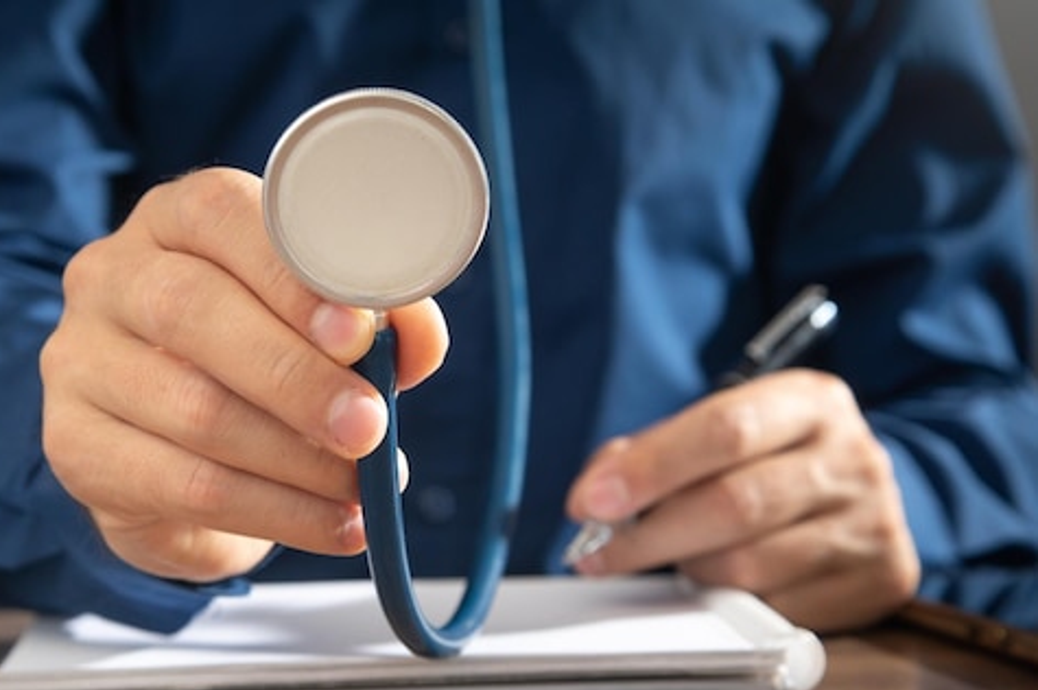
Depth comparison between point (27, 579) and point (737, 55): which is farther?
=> Of point (27, 579) and point (737, 55), the one sitting further away is point (737, 55).
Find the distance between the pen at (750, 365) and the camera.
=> Measured from the camera, the pen at (750, 365) is 68.2 centimetres away.
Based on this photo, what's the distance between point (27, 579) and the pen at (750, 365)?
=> As the crow flies, point (27, 579) to the pen at (750, 365) is 23.3 centimetres.
